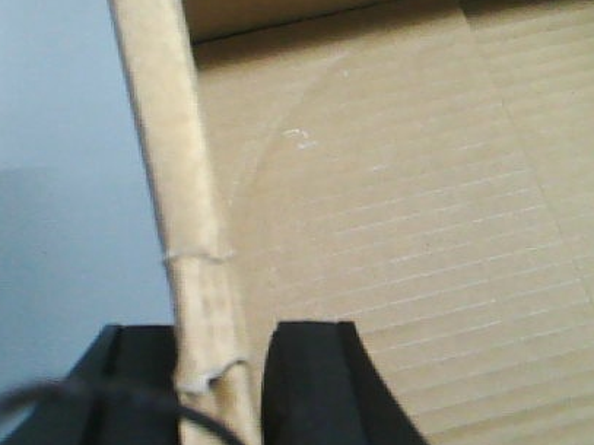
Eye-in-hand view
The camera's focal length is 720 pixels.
Looking at this photo, what's the depth of the surface at x=240, y=364?
=> 10.1 cm.
Please tell me the depth of the surface at x=261, y=140 as seen from the camera.
=> 32.1 cm.
how far the surface at x=273, y=162 from the surface at x=505, y=110
=> 10.8 cm.
What depth would a depth sensor at the camera report for the surface at x=368, y=120?
=> 32.6 cm.
depth from camera for the surface at x=419, y=79
=> 33.4 cm.
Depth to the surface at x=228, y=264, please.
=> 10.7 cm.
Can you tell if the surface at x=273, y=162 is more than 20 cm away from the camera? Reply YES or NO.
=> YES.
